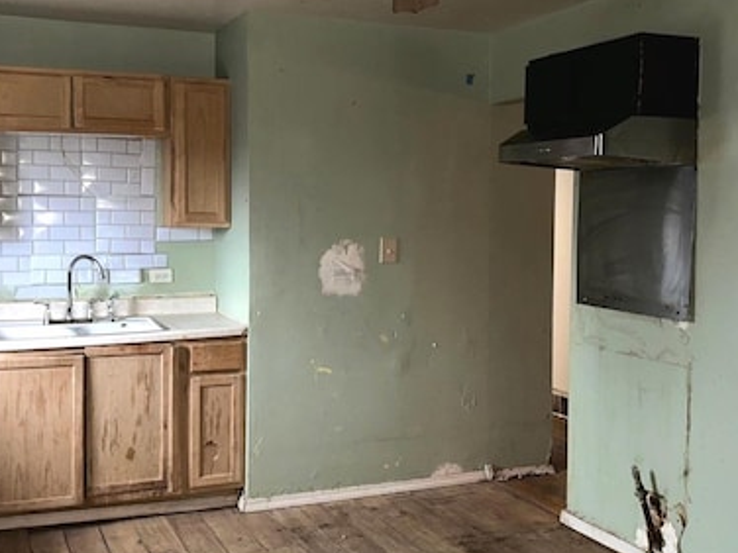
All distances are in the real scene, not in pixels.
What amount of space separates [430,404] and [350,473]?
0.53m

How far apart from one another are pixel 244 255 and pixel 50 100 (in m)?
1.12

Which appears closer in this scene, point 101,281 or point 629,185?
point 629,185

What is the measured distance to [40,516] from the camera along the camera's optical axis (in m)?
4.31

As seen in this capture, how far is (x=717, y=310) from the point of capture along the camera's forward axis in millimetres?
3442

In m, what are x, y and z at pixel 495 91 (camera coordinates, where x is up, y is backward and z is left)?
(0.95, -4.89, -0.65)

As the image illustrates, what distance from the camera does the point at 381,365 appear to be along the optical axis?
4.77 m

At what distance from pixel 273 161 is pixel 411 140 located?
2.35 ft

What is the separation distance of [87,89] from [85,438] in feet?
5.18

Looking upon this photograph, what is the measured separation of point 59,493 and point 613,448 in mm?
2405

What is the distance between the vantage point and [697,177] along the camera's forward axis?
3501 millimetres

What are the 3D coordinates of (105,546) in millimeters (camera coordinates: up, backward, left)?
(-1138, -4093, 1112)

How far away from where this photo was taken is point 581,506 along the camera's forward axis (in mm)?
4235

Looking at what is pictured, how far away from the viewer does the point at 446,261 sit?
4877mm

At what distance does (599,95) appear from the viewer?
3494 millimetres

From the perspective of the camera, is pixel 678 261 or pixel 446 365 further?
pixel 446 365

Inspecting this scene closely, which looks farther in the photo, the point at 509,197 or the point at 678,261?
the point at 509,197

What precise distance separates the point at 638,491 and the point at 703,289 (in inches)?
35.7

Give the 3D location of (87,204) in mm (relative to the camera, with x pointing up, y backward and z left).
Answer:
(356, -4789, 1394)

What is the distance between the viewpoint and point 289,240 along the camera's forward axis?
457cm

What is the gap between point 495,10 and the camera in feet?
14.1
